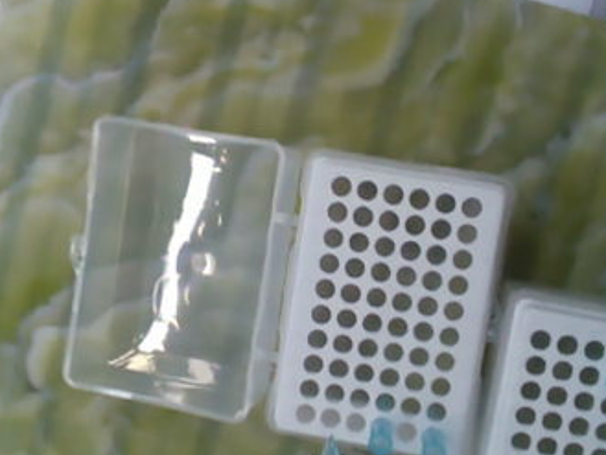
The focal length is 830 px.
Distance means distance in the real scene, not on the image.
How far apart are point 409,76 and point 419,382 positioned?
0.14 meters

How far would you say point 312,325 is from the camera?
334 mm

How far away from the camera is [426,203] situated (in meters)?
0.33

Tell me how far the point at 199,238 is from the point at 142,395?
8.1 cm

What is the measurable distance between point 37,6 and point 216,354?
181mm

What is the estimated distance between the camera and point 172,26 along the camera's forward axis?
387 millimetres

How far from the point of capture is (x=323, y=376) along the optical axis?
33.5 cm

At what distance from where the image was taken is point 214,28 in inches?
15.16

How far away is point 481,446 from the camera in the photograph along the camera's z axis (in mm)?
333

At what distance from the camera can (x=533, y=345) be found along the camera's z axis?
325 millimetres

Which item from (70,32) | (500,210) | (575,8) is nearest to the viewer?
(500,210)

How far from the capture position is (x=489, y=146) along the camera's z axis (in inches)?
14.76

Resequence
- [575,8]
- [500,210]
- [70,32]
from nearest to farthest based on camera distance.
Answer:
[500,210] < [575,8] < [70,32]

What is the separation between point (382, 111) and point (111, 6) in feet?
0.44

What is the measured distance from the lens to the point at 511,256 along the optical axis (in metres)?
0.38

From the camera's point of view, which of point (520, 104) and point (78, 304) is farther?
point (78, 304)

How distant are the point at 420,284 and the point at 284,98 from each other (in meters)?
0.11

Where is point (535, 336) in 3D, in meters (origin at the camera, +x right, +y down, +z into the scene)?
(0.092, 0.043, 0.326)

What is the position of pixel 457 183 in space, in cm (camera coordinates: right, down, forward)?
(6.1, -1.7, 32.3)

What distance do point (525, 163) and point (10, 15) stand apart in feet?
0.81

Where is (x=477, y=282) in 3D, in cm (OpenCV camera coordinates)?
(6.9, 2.2, 32.4)

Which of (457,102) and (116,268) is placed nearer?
(457,102)
